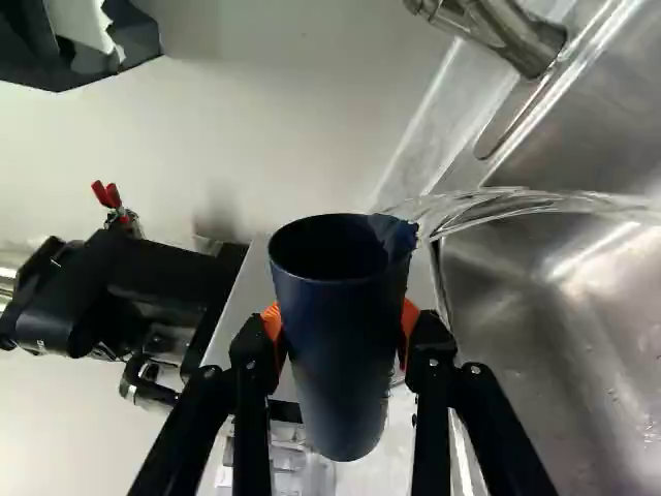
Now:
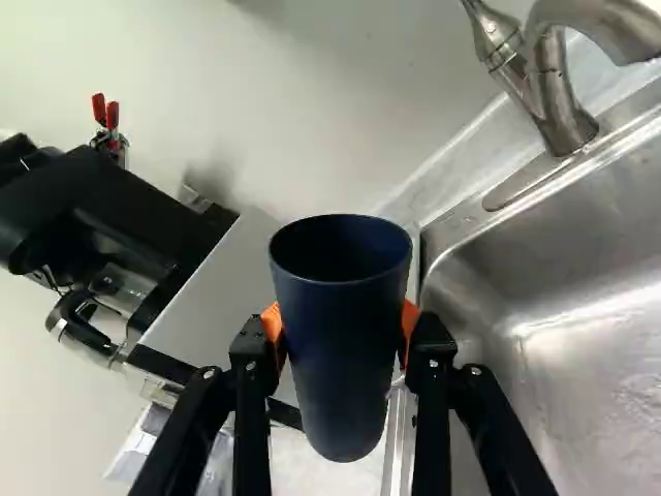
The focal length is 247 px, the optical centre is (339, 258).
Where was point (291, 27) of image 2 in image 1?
[234, 57]
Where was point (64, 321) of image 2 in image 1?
[134, 386]
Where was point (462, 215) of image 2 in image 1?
[458, 172]
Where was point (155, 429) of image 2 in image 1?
[231, 461]
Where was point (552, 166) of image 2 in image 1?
[531, 90]
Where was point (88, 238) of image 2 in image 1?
[128, 308]
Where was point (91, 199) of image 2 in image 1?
[119, 274]
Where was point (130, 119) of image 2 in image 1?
[130, 194]
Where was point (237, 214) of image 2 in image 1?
[247, 244]
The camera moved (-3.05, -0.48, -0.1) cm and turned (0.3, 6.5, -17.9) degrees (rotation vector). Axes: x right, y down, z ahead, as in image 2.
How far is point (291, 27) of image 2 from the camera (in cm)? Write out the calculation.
Match in image 1: (234, 57)
Lens distortion: small
Corrected for the turn = (234, 57) rotated by (-0.3, -6.5, 17.9) degrees = (271, 23)
Parallax in x = 271 - 291 = -20 px
Pixels from centre = 271 - 339 = -68 px
Depth = (focal length * move right - pixels from centre * move ahead) / parallax = (247 * (-3.05) - (-68) * (-0.1)) / (-20) = (-753.35 - 6.8) / (-20) = -760.15 / (-20) = 38.0 cm
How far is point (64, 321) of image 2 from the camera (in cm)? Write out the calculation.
Match in image 1: (134, 386)
Lens distortion: too large to triangulate
Depth ~ 49.5 cm
